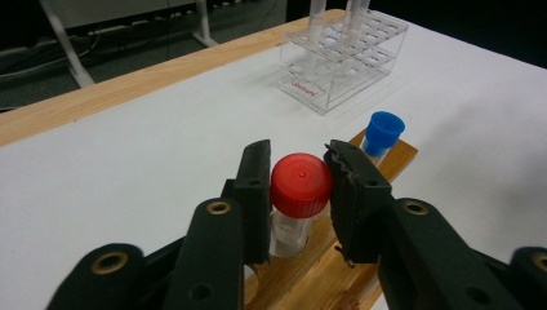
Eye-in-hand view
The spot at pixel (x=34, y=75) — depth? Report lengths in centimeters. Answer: 147.8
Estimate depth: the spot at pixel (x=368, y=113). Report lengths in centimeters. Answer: 34.5
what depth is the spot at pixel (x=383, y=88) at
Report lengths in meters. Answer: 0.387
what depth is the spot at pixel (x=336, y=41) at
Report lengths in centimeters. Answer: 32.1
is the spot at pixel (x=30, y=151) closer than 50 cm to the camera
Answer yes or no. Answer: yes
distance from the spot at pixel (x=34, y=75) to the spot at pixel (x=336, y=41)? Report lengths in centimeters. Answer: 179.8
